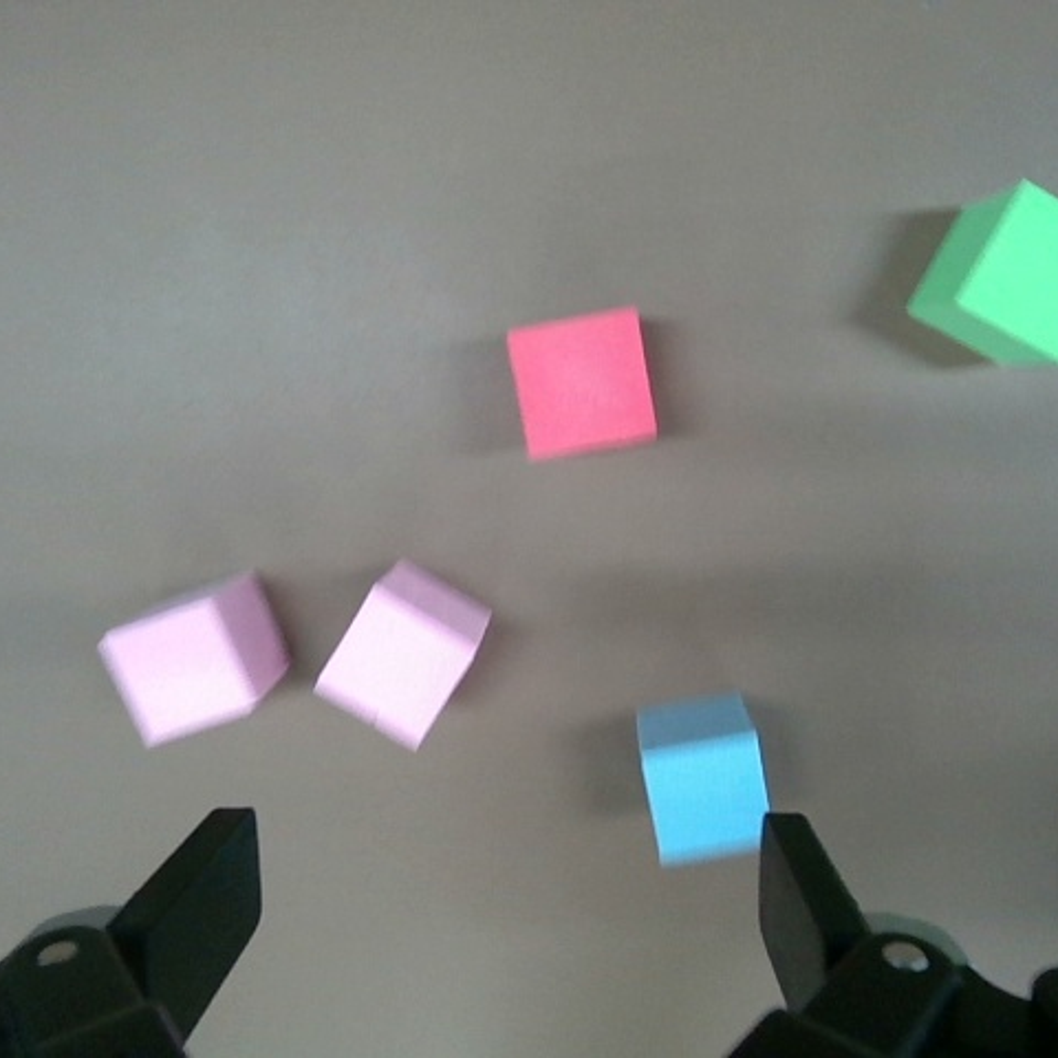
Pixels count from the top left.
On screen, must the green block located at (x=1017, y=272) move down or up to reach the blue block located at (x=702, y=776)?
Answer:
down
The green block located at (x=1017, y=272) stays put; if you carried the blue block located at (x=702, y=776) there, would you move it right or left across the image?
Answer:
right
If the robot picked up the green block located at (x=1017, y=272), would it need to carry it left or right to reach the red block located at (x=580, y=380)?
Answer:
left
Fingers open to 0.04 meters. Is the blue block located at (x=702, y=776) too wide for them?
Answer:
yes
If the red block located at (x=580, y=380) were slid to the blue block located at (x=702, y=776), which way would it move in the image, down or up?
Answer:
down
